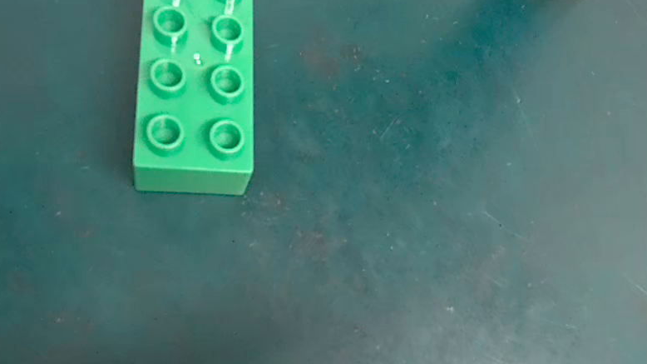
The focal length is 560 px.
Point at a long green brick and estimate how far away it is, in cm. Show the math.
Location: (194, 83)
Endpoints: (139, 73), (253, 78)
Apparent span = sqrt((253 - 139)^2 + (78 - 73)^2) = 114 px
Physical span ≈ 3.0 cm
Distance from the camera = focal length * physical span / apparent span = 560 * 3.0 / 114 = 14.7 cm
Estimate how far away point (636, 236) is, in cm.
21.6
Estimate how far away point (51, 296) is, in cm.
14.5
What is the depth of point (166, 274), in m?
0.156
